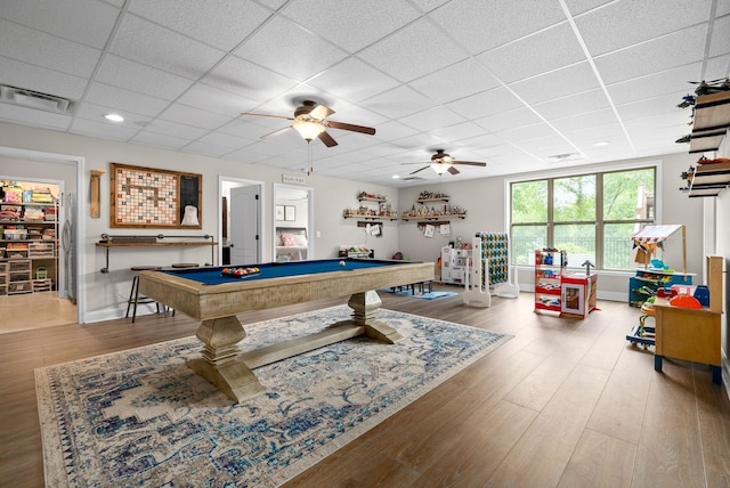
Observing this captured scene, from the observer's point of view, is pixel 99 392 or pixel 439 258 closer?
pixel 99 392

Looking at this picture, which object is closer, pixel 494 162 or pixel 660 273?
pixel 660 273

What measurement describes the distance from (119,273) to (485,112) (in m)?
5.41

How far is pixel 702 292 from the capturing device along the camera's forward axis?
2.98 meters

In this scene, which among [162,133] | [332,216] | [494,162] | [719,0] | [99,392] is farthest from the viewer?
[332,216]

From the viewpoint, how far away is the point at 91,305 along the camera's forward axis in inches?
181

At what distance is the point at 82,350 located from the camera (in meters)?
3.41

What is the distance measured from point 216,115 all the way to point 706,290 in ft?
17.0

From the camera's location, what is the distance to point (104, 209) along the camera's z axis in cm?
470

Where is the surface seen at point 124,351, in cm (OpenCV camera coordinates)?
(-243, 109, 335)

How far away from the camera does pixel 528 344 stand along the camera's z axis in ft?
11.5

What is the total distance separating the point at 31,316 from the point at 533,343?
6.89m

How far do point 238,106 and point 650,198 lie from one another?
6.76 meters

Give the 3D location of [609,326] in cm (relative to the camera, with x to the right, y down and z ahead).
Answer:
(312, 105, 423)

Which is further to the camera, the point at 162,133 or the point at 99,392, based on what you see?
the point at 162,133

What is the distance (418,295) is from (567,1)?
16.4ft

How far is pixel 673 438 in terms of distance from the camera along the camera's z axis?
190cm

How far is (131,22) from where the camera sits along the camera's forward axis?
2137mm

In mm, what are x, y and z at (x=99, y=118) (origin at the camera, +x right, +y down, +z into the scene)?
(-3050, -1449, 3812)

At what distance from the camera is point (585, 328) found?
4133mm

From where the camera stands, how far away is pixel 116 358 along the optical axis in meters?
3.15

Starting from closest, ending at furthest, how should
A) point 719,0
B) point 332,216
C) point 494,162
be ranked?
point 719,0
point 494,162
point 332,216

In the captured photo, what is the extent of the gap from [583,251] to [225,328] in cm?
669
